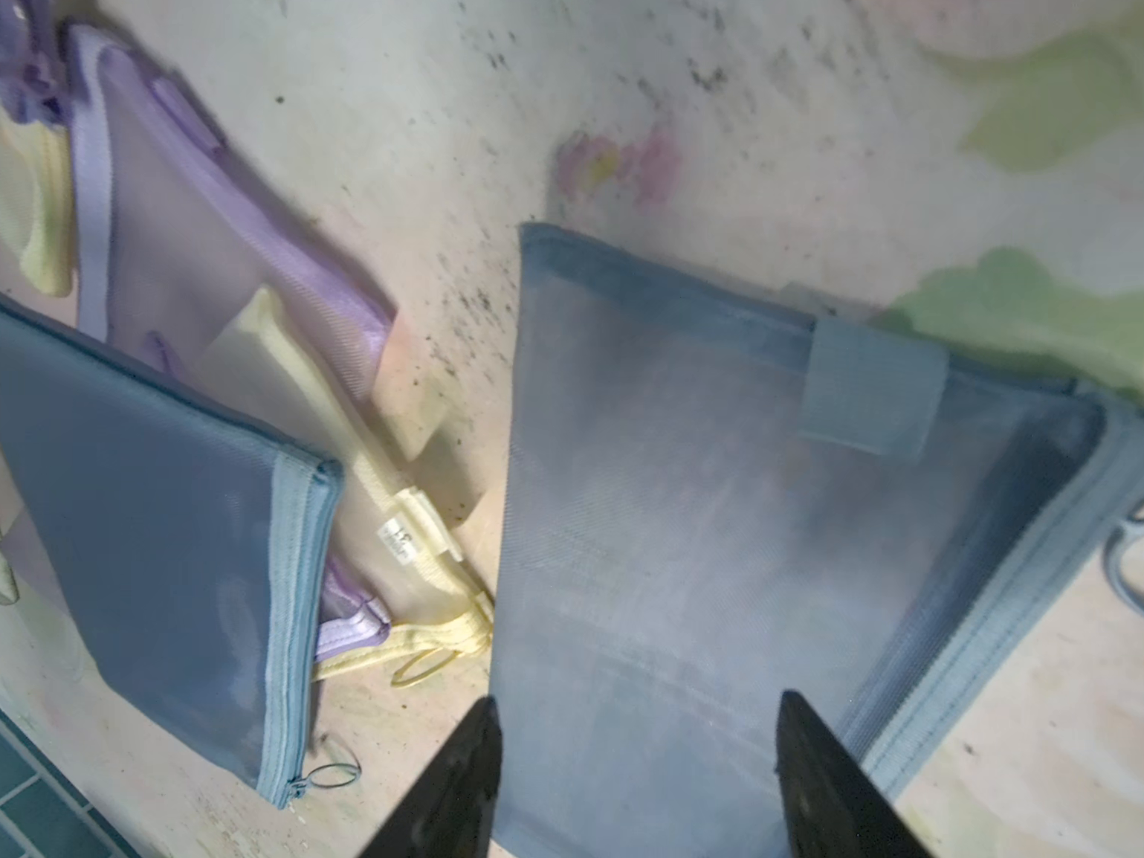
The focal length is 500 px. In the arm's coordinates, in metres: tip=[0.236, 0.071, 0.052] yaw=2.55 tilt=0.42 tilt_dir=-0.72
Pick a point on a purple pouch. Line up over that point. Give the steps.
Purple pouch: pixel (186, 243)
Where the gripper would land: (697, 570)
Gap right in the image ≈ -0.174 m
Gap up in the image ≈ 0.070 m
Image right, in the arm's axes = (cos(yaw), sin(yaw)) = (cos(2.55), sin(2.55)) = (-0.830, 0.558)
Image up, in the arm's axes = (-sin(yaw), cos(yaw)) = (-0.558, -0.830)
Move = gap right × image right + gap up × image up = -0.174 × (-0.830, 0.558) + 0.070 × (-0.558, -0.830) = (0.105, -0.155) m
Goal = tip + move = (0.236, 0.071) + (0.105, -0.155) = (0.341, -0.084) m
Distance to move = √(0.105² + (-0.155)²) = 0.187 m
Lined up before the move (within 0.02 m)? 0.187 ≥ 0.02, so no
